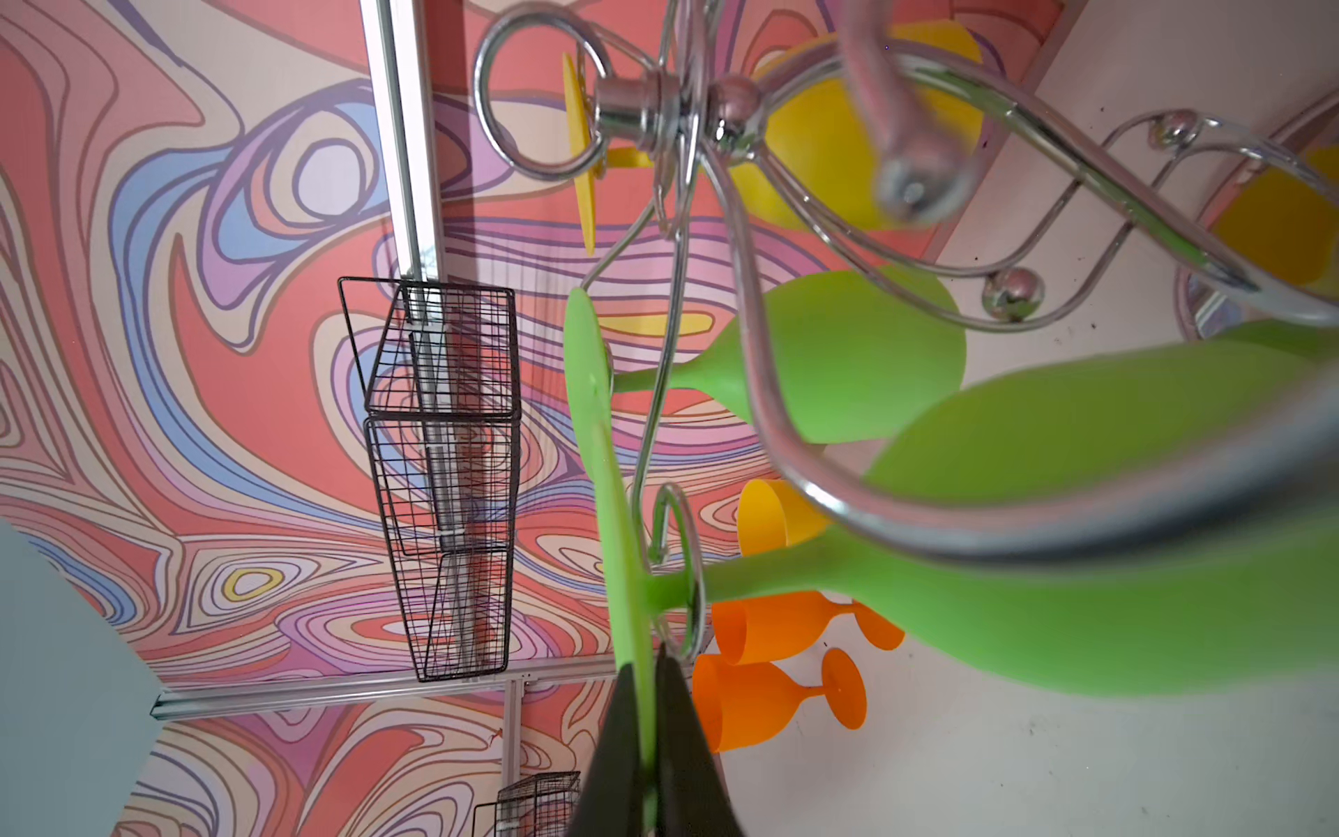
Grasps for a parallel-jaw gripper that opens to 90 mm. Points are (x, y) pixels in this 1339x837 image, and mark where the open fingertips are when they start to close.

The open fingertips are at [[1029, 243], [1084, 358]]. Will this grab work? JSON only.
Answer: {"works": true}

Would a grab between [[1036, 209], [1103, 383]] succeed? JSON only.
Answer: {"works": true}

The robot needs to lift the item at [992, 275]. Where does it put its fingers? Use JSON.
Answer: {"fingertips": [[1005, 330], [1137, 242]]}

